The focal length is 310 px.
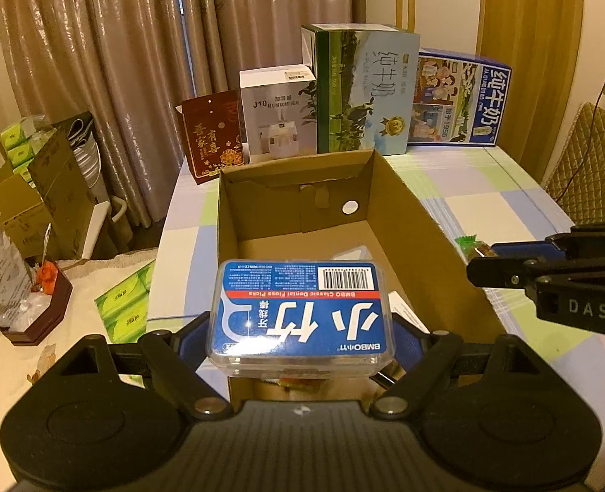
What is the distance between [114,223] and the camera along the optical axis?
1.292 metres

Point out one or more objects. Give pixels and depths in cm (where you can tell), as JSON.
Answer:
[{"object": "green milk box", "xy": [363, 91], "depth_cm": 51.7}, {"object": "blue milk box", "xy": [458, 99], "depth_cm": 58.2}, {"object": "clear plastic floss-pick box", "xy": [301, 314]}, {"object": "open cardboard box", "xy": [417, 223], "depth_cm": 32.8}, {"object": "red packet", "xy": [212, 136], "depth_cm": 53.1}, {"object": "white humidifier box", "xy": [278, 112], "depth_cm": 51.8}]

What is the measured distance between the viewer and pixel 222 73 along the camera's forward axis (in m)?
1.223

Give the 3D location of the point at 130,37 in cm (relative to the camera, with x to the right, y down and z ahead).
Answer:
(-77.6, -94.0, 99.4)

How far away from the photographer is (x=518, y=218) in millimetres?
483

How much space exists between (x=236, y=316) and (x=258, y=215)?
1.042ft

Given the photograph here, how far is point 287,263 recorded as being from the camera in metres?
0.148

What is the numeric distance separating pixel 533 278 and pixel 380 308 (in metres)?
0.087

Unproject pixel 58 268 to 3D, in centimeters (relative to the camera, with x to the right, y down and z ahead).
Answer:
(-74.1, 7.0, 72.1)

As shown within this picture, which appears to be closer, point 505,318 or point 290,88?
point 505,318

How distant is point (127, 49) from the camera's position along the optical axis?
3.370 ft

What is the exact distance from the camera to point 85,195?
1056mm

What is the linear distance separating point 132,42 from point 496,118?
145.2 cm

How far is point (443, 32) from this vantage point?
685 mm

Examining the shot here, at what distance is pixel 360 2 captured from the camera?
3.584ft

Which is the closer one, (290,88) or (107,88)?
(290,88)

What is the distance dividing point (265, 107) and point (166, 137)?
113.6 centimetres

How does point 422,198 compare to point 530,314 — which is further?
point 422,198
